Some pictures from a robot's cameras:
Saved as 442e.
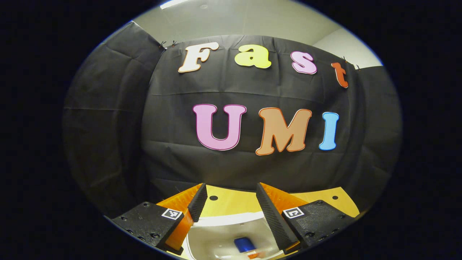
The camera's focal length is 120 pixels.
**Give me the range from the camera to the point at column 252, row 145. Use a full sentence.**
Relative to the camera, the point at column 252, row 145 sits at a depth of 61.5 cm.

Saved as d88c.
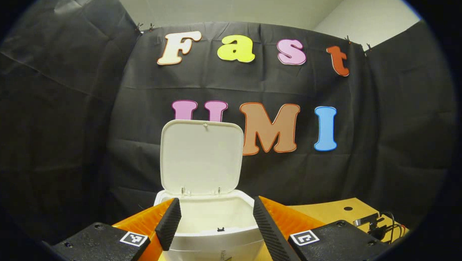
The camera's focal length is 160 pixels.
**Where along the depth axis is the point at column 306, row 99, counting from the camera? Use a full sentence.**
The point at column 306, row 99 is at a depth of 78.4 cm.

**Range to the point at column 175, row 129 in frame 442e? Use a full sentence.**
The distance between the lens and the point at column 175, row 129 in frame 442e is 66.4 cm.

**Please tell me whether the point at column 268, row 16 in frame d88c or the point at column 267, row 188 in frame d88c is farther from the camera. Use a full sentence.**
Between the point at column 267, row 188 in frame d88c and the point at column 268, row 16 in frame d88c, the one that lies farther from the camera is the point at column 268, row 16 in frame d88c.

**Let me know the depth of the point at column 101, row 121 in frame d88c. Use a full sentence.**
The point at column 101, row 121 in frame d88c is at a depth of 66.7 cm.

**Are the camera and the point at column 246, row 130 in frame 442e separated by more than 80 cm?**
No

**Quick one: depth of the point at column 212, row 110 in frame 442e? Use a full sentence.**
Looking through the camera, the point at column 212, row 110 in frame 442e is about 61.2 cm away.

